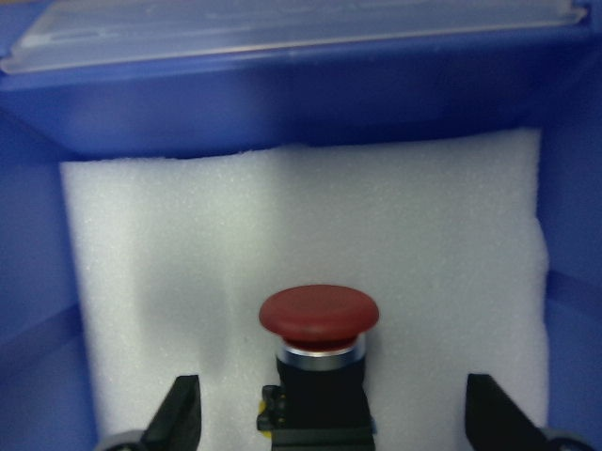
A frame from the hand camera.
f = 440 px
- Okay, the spot at (132,192) versus the spot at (171,56): which one's closer to the camera?
- The nearer one is the spot at (171,56).
- Okay, the spot at (257,92) versus the spot at (159,282): which one's closer to the camera?
- The nearer one is the spot at (257,92).
- Camera-to-spot at (51,268) range in millimetres?
- I'd estimate 149 millimeters.
- What distance separates the spot at (113,263) from the camera in millimetres?
- The camera is 161 millimeters from the spot at (113,263).
- What is the depth value of the spot at (35,147) in millimetres?
- It's 142 millimeters away.
- how far the spot at (113,263) from the spot at (171,56)
I need it in millimetres.
- Roughly 81 millimeters in a straight line.
